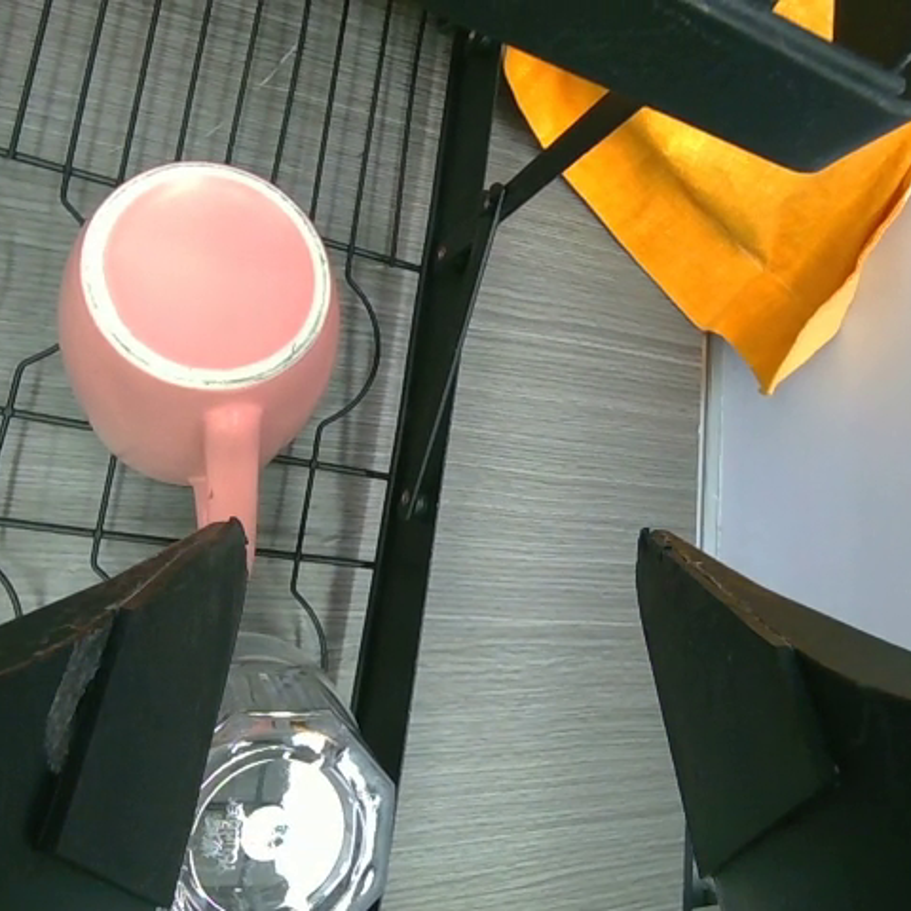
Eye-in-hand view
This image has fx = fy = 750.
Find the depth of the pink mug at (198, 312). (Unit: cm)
~17.6 centimetres.
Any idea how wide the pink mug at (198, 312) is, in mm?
~68 millimetres.
